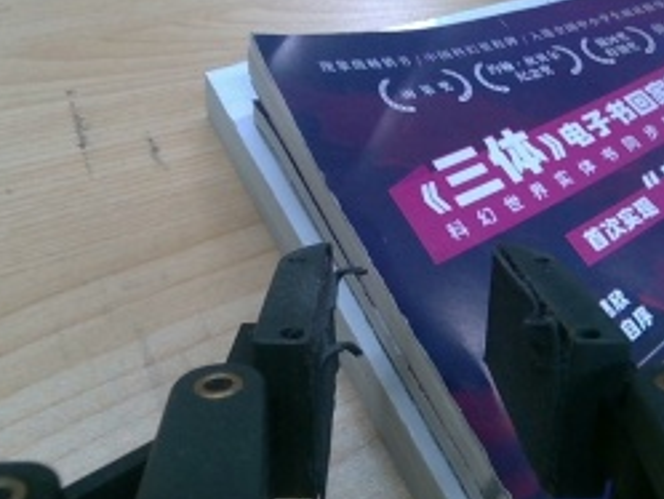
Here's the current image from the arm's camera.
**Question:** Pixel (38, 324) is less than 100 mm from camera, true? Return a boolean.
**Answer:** False

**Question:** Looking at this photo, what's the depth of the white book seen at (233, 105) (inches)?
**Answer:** Approximately 7.2 in.

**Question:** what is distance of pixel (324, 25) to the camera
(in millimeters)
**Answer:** Approximately 242 mm.

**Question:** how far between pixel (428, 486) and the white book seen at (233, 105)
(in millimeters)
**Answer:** Approximately 124 mm.

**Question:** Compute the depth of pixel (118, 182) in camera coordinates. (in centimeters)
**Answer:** Approximately 18.6 cm.

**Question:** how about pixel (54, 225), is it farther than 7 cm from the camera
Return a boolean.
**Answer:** True

